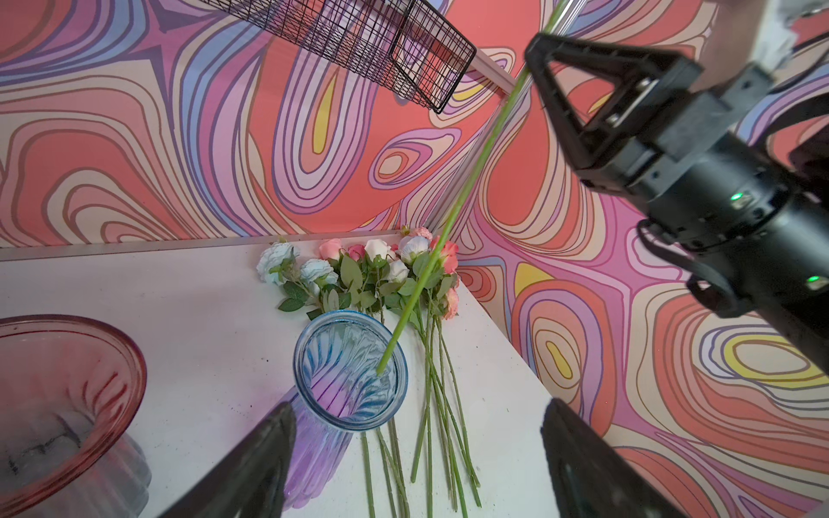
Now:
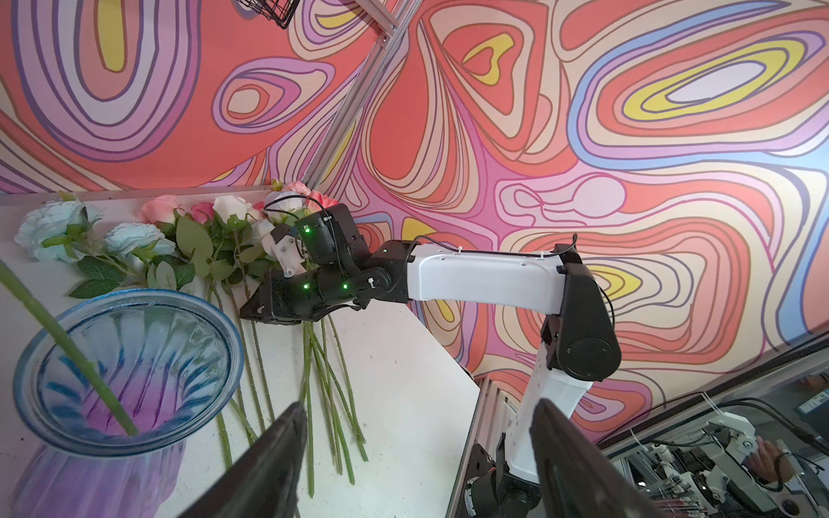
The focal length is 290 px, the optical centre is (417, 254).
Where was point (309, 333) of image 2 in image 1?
[429, 364]
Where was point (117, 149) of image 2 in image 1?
[309, 205]
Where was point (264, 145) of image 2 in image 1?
[398, 198]
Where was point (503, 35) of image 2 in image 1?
hidden
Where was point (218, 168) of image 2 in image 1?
[365, 217]
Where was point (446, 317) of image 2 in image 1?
[562, 373]
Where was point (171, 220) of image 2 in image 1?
[337, 258]
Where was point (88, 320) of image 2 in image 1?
[319, 329]
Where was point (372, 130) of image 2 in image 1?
[490, 180]
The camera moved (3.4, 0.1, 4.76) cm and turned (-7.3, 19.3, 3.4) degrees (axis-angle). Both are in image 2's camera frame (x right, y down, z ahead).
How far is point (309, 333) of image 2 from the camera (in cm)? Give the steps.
Same point in image 1: (429, 364)
Lens distortion: small
Corrected for the turn = (429, 364) rotated by (7.3, -19.3, -3.4) degrees = (336, 329)
Parallax in x = 336 − 309 = 27 px
Pixels from centre = 336 − 417 = -81 px
Depth = (focal length × move right − pixels from centre × move ahead) / parallax = (290 × 3.4 − (-81) × 4.76) / 27 = (986 − (-385.56)) / 27 = 1371.56 / 27 = 50.8 cm
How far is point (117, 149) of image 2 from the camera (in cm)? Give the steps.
Same point in image 1: (309, 205)
Lens distortion: small
Corrected for the turn = (309, 205) rotated by (7.3, -19.3, -3.4) degrees = (164, 162)
Parallax in x = 164 − 117 = 47 px
Pixels from centre = 164 − 417 = -253 px
Depth = (focal length × move right − pixels from centre × move ahead) / parallax = (290 × 3.4 − (-253) × 4.76) / 47 = (986 − (-1204.28)) / 47 = 2190.28 / 47 = 46.6 cm
